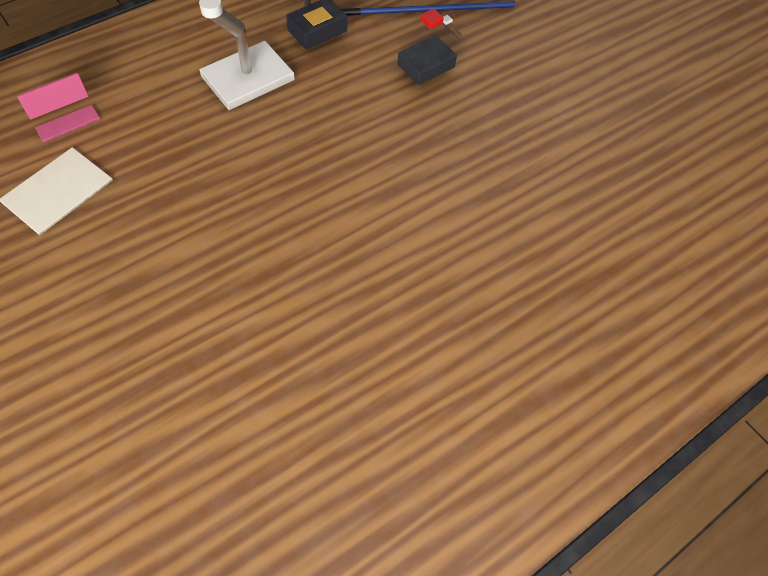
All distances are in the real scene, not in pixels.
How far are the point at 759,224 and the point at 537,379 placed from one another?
68.1cm

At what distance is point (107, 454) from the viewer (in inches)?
48.52

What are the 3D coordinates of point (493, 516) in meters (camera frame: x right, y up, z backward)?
(0.195, -0.407, -1.208)

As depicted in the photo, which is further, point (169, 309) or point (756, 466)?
point (756, 466)

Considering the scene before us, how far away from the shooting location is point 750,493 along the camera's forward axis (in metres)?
2.003

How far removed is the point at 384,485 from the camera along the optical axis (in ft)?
4.025

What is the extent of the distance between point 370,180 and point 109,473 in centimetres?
82.2

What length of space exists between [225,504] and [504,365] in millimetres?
589

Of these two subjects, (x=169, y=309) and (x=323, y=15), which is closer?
(x=169, y=309)

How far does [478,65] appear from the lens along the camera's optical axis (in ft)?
5.813

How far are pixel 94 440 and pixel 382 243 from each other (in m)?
0.692

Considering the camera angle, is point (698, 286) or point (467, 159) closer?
point (698, 286)

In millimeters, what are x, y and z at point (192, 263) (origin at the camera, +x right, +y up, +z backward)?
(-406, 52, -1438)

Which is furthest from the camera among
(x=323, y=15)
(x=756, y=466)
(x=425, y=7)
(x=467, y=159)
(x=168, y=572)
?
(x=756, y=466)

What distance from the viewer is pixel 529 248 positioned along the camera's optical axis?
1.495 meters

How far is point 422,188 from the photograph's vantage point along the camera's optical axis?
5.132 ft

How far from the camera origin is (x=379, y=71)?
68.70 inches

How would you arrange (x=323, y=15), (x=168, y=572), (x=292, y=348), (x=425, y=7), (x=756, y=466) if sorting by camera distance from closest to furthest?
(x=168, y=572), (x=292, y=348), (x=323, y=15), (x=425, y=7), (x=756, y=466)

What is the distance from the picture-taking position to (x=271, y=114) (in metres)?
1.656

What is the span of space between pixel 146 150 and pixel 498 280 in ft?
2.841

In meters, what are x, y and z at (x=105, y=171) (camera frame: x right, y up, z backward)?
(-0.636, 0.266, -1.548)

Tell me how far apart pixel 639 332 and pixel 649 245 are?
0.741 feet

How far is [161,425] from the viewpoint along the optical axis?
1263 mm
